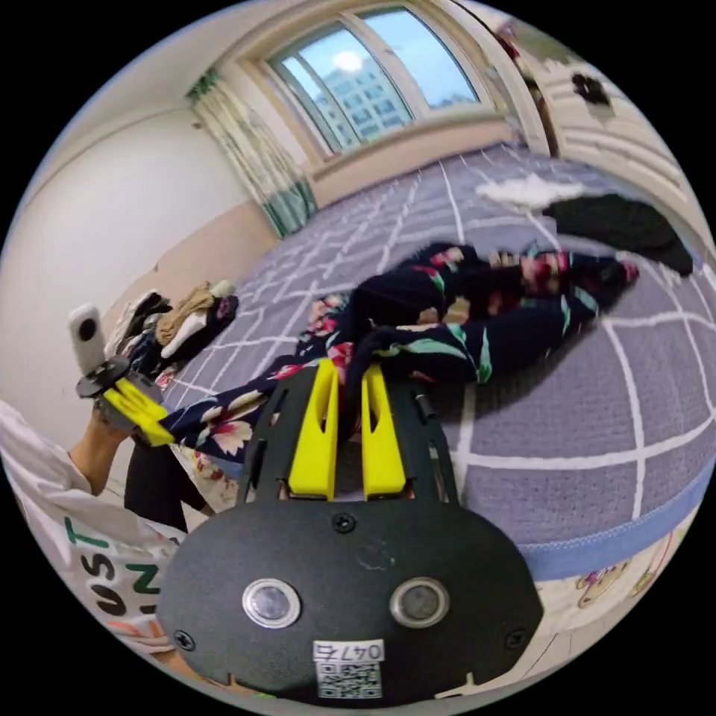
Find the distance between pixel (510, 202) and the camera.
Roughly 401 mm
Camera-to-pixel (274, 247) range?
Roughly 1834 mm
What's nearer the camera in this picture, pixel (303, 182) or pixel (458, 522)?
Pixel (458, 522)
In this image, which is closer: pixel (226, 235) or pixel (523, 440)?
Pixel (523, 440)
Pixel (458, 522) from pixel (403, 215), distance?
Roughly 936 mm
